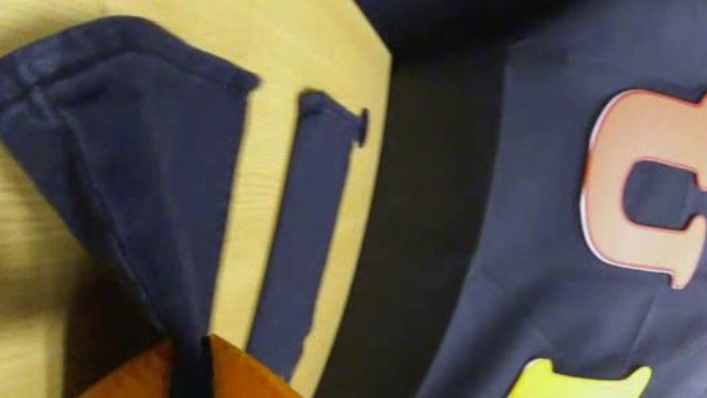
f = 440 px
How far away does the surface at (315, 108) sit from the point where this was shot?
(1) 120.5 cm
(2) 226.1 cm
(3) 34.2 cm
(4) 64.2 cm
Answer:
(3) 34.2 cm
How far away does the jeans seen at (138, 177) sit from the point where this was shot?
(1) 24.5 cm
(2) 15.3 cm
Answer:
(2) 15.3 cm
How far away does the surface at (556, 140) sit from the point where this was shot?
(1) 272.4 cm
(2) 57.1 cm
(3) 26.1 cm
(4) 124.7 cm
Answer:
(2) 57.1 cm
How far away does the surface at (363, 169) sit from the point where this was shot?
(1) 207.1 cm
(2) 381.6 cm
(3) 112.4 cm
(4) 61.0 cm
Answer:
(4) 61.0 cm
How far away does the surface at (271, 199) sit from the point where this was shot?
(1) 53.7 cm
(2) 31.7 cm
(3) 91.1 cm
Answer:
(2) 31.7 cm
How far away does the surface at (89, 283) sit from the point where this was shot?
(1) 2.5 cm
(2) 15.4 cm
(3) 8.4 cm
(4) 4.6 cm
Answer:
(2) 15.4 cm
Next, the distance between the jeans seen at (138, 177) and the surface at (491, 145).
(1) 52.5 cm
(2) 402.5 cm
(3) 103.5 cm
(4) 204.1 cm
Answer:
(1) 52.5 cm
